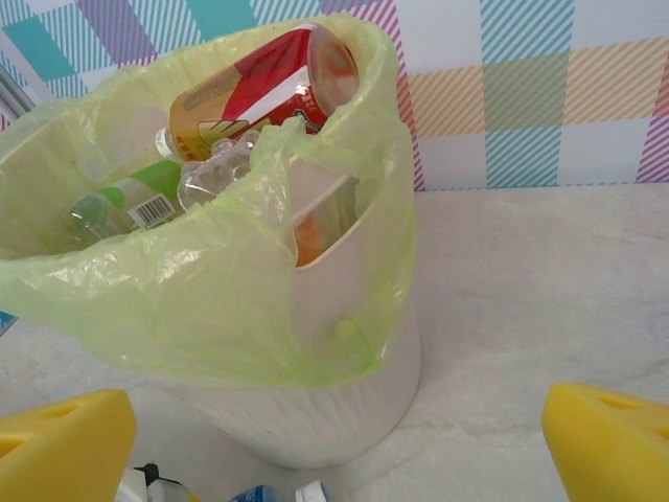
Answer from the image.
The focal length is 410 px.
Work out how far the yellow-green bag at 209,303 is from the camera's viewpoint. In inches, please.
Its depth is about 6.1 in.

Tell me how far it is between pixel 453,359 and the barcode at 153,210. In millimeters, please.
Best guess: 304 mm.

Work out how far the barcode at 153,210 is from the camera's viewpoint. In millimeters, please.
That's 293 mm.

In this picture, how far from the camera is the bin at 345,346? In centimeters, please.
Approximately 23.2 cm.

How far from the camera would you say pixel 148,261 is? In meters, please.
Its depth is about 0.142 m.

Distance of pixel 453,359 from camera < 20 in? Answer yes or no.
Yes.

